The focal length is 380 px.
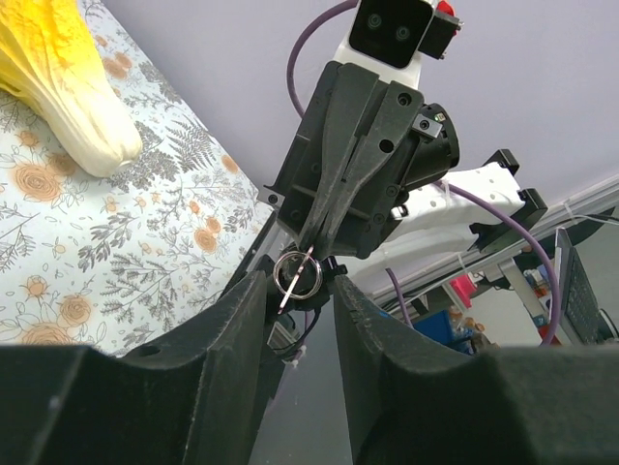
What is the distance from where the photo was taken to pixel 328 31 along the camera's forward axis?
63.8 centimetres

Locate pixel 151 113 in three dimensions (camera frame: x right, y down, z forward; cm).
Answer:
(-23.9, -19.3, 59.8)

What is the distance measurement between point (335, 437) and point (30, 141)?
552 mm

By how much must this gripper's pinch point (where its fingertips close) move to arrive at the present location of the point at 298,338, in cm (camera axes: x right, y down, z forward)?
(-0.4, 14.4, 45.2)

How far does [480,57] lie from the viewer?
2.033 feet

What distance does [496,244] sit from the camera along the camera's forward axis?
51.1 centimetres

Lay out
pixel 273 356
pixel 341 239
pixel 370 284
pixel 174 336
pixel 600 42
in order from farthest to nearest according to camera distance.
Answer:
pixel 370 284, pixel 600 42, pixel 273 356, pixel 341 239, pixel 174 336

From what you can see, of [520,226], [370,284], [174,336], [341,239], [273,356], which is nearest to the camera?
[174,336]

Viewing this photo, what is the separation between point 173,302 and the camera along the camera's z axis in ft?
1.471

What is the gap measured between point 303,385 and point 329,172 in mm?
464

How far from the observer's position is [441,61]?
2.072ft

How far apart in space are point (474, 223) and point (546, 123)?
12.63 inches

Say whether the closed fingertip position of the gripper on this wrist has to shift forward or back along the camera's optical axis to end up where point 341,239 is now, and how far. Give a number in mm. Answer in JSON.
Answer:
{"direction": "forward", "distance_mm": 73}

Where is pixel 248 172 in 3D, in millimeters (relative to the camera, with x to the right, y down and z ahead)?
(-110, -129, 778)

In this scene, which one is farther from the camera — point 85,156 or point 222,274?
point 222,274

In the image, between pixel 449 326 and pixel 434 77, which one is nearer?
pixel 434 77

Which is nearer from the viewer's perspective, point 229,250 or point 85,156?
point 85,156

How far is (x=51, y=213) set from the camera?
38.1cm

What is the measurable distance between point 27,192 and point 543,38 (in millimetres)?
742

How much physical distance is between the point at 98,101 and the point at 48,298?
0.692 ft

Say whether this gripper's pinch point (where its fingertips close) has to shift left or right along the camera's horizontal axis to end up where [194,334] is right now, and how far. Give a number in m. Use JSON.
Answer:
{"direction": "left", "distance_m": 0.023}

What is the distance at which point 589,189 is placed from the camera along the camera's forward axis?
2.247 feet

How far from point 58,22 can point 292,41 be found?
0.380 m

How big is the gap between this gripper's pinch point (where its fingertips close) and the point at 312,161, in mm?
95

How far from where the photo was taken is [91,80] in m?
0.403

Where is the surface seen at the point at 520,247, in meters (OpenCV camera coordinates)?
(0.412, 0.022, 0.708)

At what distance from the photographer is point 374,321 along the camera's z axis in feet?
0.309
